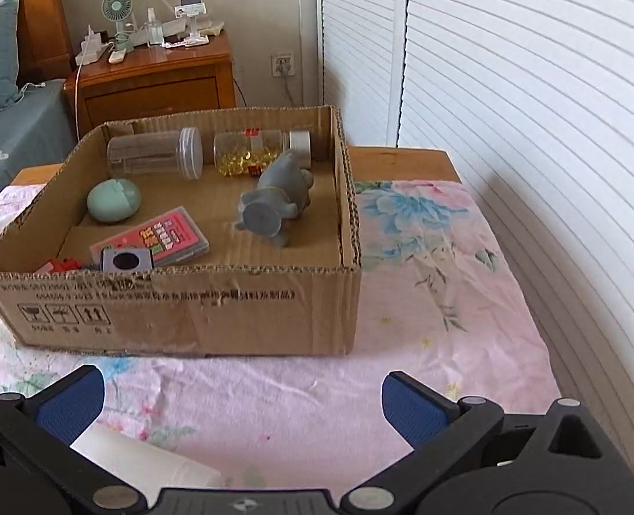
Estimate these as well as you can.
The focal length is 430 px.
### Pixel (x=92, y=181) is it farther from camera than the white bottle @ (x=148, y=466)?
yes

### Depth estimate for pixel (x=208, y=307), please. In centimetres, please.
24 centimetres

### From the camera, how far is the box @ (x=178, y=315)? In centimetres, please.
24 centimetres

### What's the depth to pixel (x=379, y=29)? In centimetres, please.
87 centimetres

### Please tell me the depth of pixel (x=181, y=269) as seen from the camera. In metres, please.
0.22 metres

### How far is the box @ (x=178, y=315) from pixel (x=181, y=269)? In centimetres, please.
4 centimetres

